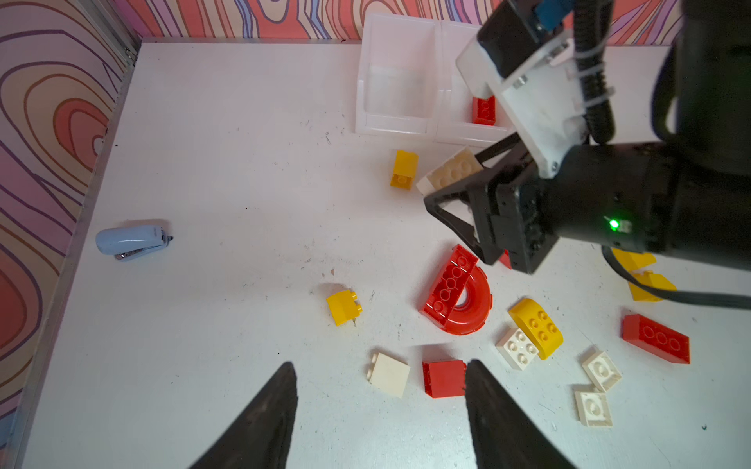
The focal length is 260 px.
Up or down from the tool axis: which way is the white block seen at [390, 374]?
down
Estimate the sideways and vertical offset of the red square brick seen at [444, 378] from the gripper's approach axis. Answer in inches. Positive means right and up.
[2.8, -6.6]
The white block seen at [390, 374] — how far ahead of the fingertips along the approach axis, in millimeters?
129
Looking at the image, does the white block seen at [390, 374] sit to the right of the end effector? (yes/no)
yes
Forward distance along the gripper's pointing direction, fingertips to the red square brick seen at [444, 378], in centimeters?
12.0
